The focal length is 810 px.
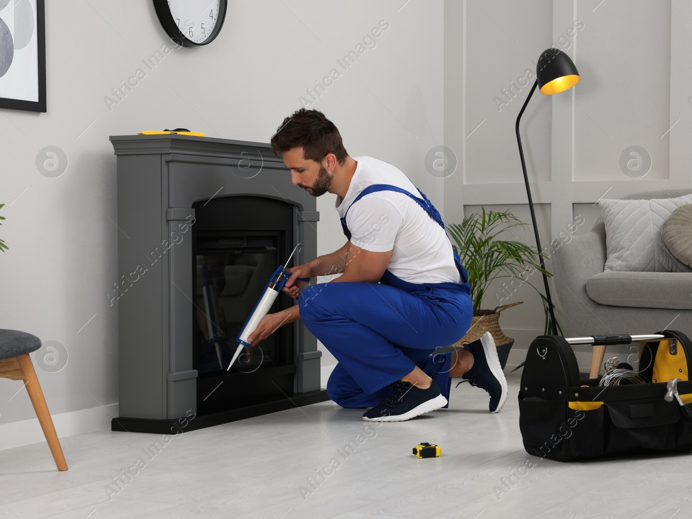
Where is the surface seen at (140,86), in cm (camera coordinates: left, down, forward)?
(73, -62, 289)

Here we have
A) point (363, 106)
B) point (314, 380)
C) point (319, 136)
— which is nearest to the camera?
point (319, 136)

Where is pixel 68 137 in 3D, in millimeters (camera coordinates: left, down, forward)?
(906, -399, 2644)

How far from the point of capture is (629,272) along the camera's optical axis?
11.7 ft

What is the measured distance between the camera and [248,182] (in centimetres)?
298

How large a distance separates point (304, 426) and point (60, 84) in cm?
139

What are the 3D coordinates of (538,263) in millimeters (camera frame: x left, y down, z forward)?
(-1037, 24, 4362)

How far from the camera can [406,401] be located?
285 centimetres

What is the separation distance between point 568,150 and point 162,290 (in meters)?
2.52

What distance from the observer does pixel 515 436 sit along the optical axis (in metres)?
2.56

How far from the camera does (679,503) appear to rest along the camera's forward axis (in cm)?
182

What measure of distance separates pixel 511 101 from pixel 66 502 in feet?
11.2

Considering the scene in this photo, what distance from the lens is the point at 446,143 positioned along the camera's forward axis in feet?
15.6

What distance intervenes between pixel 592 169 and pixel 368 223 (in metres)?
2.10

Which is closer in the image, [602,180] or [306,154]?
[306,154]

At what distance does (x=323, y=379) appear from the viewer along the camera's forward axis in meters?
3.77

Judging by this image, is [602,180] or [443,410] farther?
[602,180]

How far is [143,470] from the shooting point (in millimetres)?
2188

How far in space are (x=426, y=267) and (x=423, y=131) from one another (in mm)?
1918

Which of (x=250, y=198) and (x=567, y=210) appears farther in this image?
(x=567, y=210)

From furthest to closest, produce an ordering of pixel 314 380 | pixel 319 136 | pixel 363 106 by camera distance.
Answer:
pixel 363 106 > pixel 314 380 > pixel 319 136

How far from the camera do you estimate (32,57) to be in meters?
2.52

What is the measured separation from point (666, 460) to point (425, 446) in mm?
657
